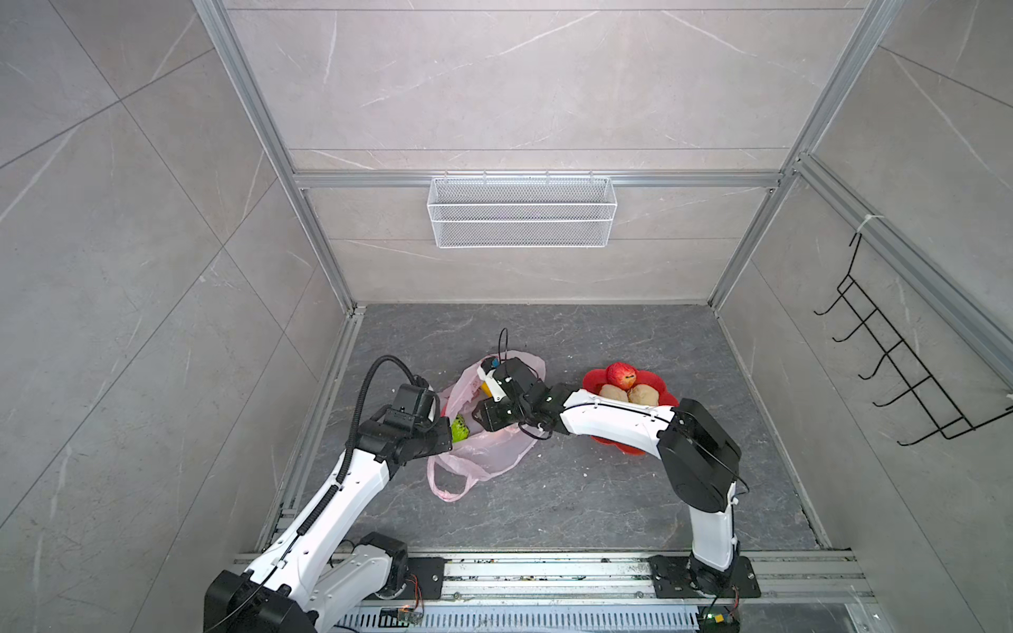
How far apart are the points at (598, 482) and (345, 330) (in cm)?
88.9
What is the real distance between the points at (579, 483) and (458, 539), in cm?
28.8
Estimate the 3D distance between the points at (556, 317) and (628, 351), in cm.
23.9
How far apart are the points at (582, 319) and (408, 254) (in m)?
0.559
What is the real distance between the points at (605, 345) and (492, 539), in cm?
60.2
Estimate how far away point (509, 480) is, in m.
0.874
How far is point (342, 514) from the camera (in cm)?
46.8
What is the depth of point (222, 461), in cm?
73.6
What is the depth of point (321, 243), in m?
1.059
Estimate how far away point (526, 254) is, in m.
1.136
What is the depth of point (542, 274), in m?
1.182
